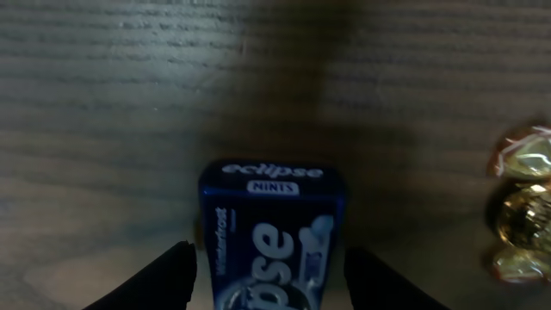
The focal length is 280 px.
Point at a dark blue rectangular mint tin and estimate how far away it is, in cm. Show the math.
Position in the image: (271, 226)
Edge pixels: (204, 234), (336, 234)
Size in the image = 336 − 204 = 132 px
Real size ≈ 3.6 cm
Distance from the camera = focal length × real size / size in the image = 280 × 3.6 / 132 = 7.6 cm
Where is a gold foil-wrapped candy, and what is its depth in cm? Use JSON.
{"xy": [516, 202], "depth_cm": 9.0}
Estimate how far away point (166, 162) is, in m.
0.09
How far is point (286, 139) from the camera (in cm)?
9.0
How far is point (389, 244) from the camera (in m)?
0.10
